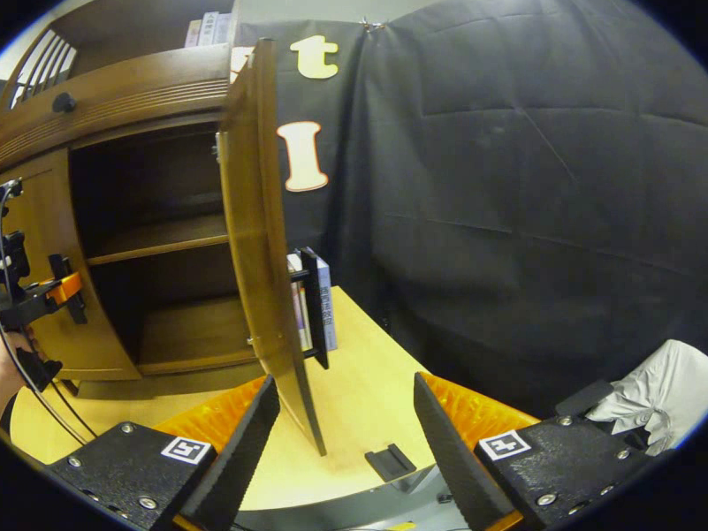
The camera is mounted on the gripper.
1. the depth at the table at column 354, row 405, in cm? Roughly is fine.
Roughly 49 centimeters
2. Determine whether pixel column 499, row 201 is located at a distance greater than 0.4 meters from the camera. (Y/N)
Y
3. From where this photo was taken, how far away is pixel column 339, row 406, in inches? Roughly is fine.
Roughly 19 inches
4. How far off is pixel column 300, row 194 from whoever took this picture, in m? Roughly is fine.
Roughly 1.05 meters
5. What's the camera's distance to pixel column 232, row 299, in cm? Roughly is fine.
Roughly 74 centimeters
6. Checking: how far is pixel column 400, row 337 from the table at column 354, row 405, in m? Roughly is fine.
Roughly 0.60 meters
